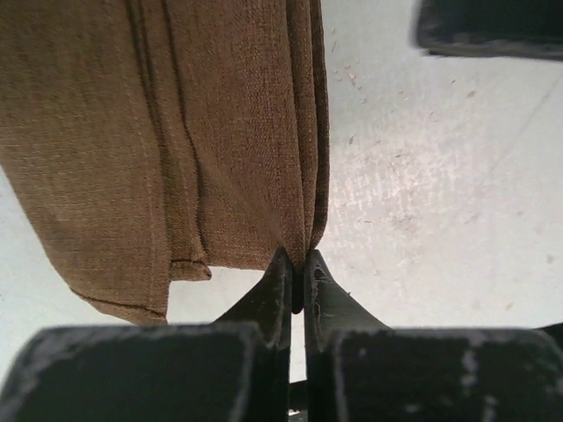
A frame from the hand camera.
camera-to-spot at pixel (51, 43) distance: 16 cm
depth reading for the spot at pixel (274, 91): 16 cm
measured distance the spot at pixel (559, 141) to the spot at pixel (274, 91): 15 cm
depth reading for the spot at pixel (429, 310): 23 cm
